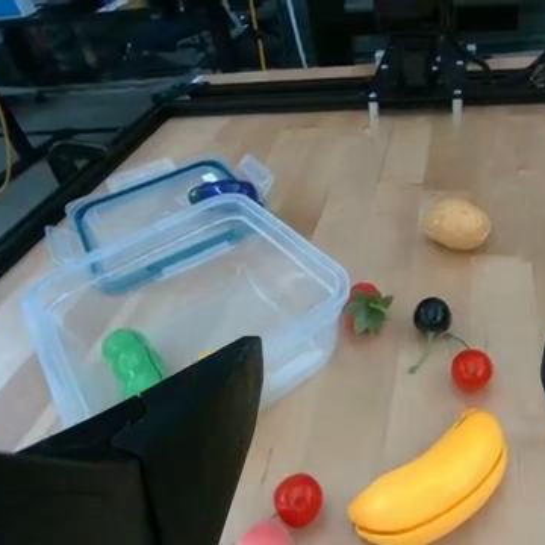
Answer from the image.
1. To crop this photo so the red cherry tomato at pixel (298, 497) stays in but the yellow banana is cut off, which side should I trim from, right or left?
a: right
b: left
a: right
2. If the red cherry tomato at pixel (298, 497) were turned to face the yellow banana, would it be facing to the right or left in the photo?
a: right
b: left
a: right
